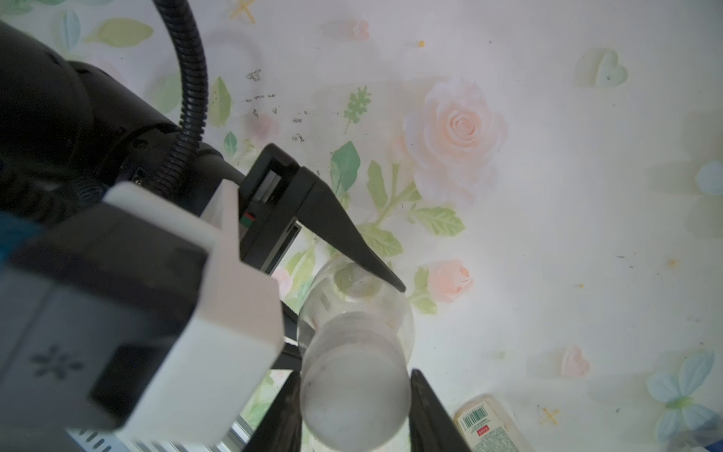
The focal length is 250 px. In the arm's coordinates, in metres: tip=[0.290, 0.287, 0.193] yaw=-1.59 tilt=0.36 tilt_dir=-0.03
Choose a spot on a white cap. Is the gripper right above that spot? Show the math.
White cap: at (355, 379)
Going straight down, the gripper lands at: (356, 380)
Gap right in the picture ≈ -0.001 m
Gap up in the picture ≈ 0.008 m
Picture right, in the arm's axes = (cos(yaw), sin(yaw)) = (cos(-1.59), sin(-1.59)) = (-0.019, -1.000)
Picture up, in the arm's axes = (-sin(yaw), cos(yaw)) = (1.000, -0.019)
Move = gap right × picture right + gap up × picture up = -0.001 × (-0.019, -1.000) + 0.008 × (1.000, -0.019) = (0.008, 0.001) m
New position = tip + move = (0.290, 0.287) + (0.008, 0.001) = (0.298, 0.288) m
Distance to move = √(0.008² + 0.001²) = 0.008 m
Lined up (within 0.02 m)? 0.008 < 0.02, so yes
